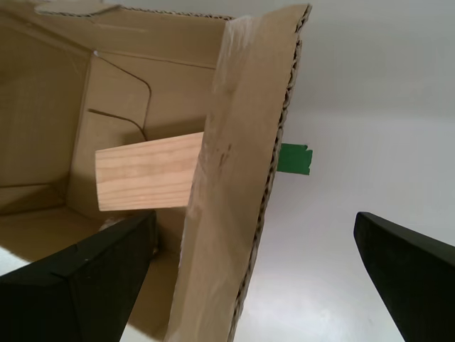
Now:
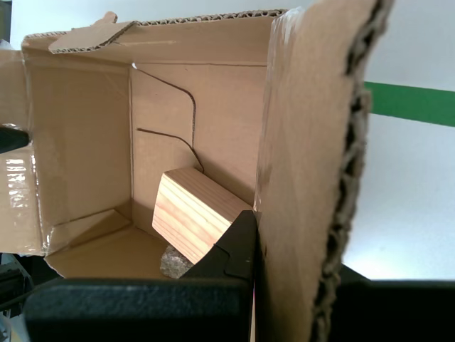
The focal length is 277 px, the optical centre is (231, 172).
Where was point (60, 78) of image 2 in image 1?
[25, 44]
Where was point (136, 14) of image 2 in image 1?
hidden
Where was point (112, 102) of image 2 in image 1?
[69, 81]
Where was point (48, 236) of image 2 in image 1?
out of view
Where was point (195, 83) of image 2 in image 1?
[153, 75]
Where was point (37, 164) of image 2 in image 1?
out of view
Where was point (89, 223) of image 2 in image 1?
[21, 193]
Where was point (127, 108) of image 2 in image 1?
[82, 91]
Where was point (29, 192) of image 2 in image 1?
out of view
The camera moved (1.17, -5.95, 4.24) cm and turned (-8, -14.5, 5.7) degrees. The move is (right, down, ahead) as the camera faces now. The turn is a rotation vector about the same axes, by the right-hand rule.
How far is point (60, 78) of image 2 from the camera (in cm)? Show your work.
In image 1: (25, 44)
Lens distortion: small
Without the rotation = (25, 44) rotated by (8, 14.5, -5.7) degrees = (97, 34)
Shift in y = 34 - 78 = -44 px
Pixels from centre = 34 - 172 = -138 px
Depth = (focal length * move down - pixels from centre * move ahead) / shift = (277 * (-5.95) - (-138) * 4.24) / (-44) = (-1648.15 - (-585.12)) / (-44) = -1063.03 / (-44) = 24.2 cm
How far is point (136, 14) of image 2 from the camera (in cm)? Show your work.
In image 1: hidden, so can't triangulate
Depth by eye ≈ 28.7 cm
